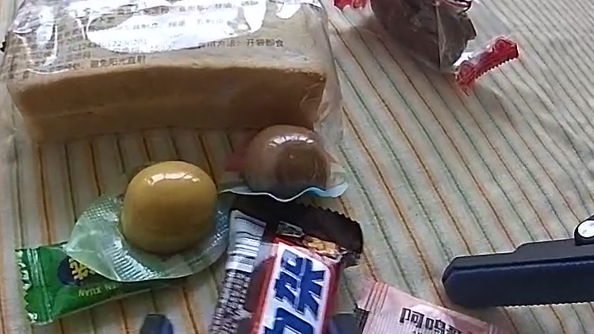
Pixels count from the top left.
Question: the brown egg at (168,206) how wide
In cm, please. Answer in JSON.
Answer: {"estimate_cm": 2.6}

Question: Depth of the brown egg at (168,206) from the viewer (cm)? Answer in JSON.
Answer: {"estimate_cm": 13.3}

